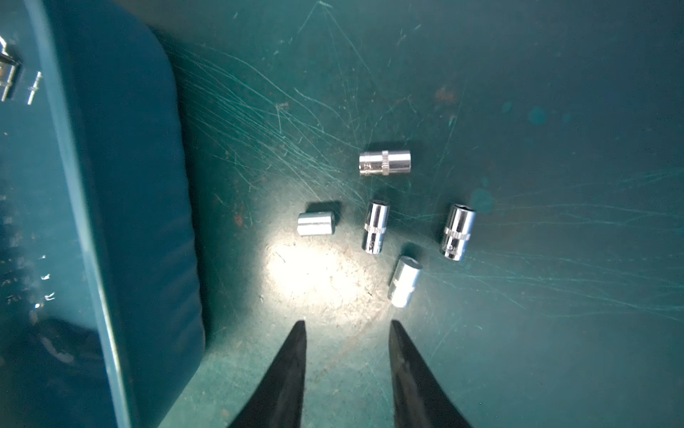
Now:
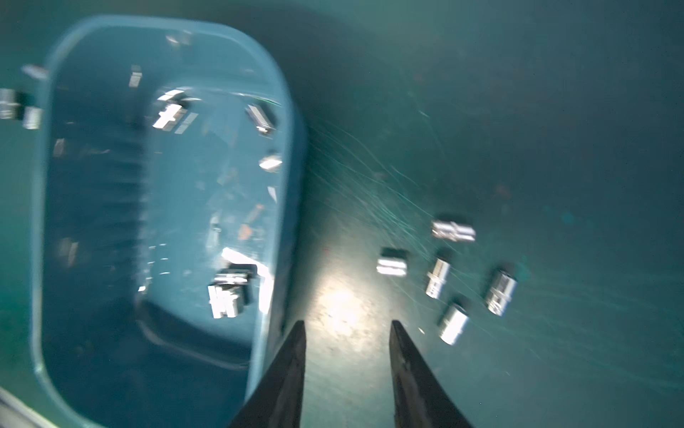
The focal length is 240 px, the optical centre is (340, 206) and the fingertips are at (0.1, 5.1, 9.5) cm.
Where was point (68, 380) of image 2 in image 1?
out of view
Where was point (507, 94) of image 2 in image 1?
out of view
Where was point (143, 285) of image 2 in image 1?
[39, 302]
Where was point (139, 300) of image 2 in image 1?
[38, 317]
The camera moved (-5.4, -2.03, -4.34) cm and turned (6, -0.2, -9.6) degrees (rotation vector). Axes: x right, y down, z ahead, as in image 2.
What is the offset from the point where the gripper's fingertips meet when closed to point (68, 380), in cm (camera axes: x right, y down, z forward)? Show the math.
Match in image 1: out of view, so can't triangulate
Depth by eye ≈ 16.1 cm
Right of the camera ≈ -18.3 cm
Down from the camera ≈ 10.9 cm
From the fingertips = (right, down, depth) - fingertips = (-18.3, 10.9, 16.1) - (0.1, 5.1, 9.5) = (-18.4, 5.8, 6.6) cm
Between the fingers? no
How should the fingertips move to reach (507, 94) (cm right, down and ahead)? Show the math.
Match in image 1: out of view, so can't triangulate
Depth by eye ≈ 16.6 cm
Right of the camera ≈ 11.6 cm
Down from the camera ≈ -7.2 cm
From the fingertips = (right, down, depth) - fingertips = (11.6, -7.2, 16.6) - (0.1, 5.1, 9.5) = (11.5, -12.3, 7.1) cm
Between the fingers? no
